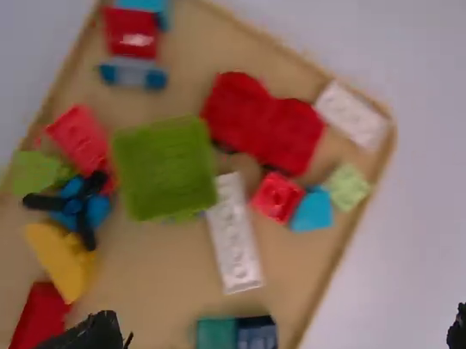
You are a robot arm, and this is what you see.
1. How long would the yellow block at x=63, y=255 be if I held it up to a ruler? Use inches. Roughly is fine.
2 inches
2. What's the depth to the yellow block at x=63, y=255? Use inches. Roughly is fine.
9 inches
